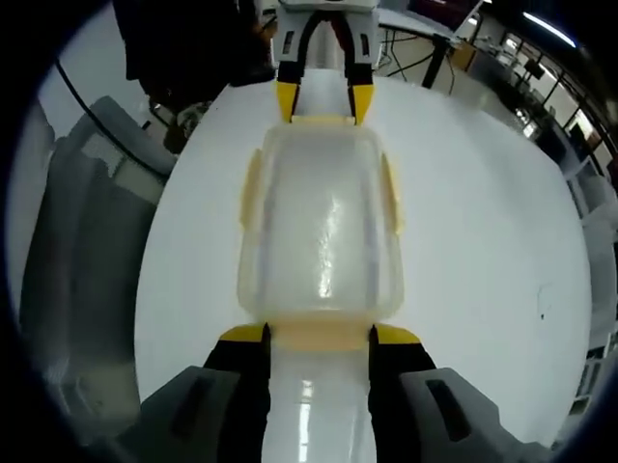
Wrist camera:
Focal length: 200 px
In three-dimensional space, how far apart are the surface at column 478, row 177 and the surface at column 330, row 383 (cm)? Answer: 33.7
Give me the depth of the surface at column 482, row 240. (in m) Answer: 0.197
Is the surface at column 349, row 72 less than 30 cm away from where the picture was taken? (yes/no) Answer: yes
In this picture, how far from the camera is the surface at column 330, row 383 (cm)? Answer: 14.5
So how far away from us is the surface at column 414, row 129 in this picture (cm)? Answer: 26.1
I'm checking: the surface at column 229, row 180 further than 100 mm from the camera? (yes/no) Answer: yes
